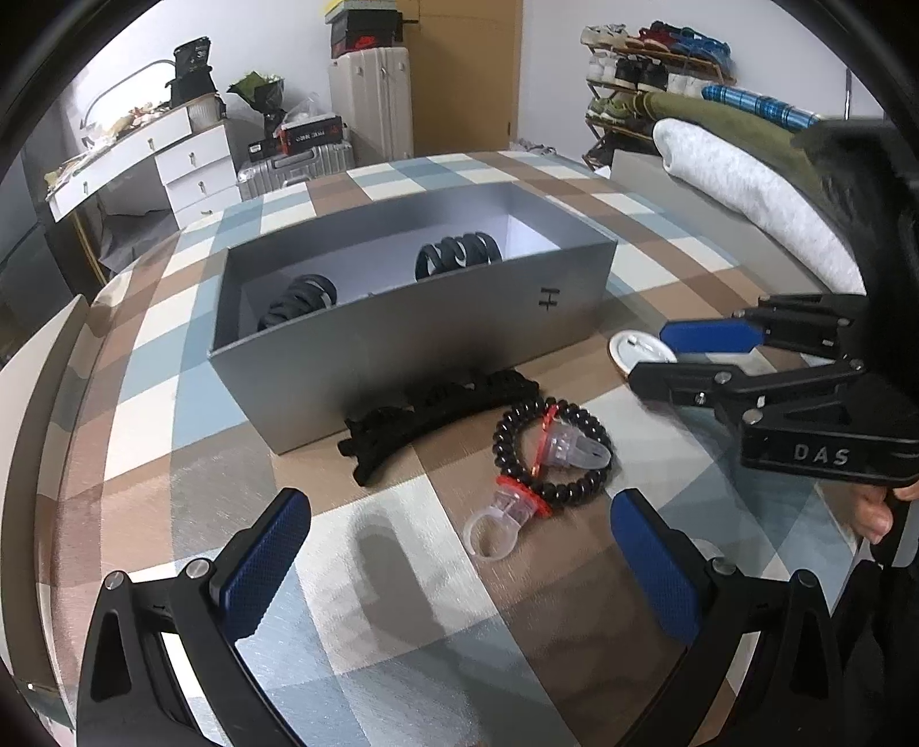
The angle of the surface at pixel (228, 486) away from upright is 90°.
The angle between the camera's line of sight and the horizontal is 48°.
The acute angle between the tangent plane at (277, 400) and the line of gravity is 1°.
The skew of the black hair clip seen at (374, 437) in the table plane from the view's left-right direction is 31°.
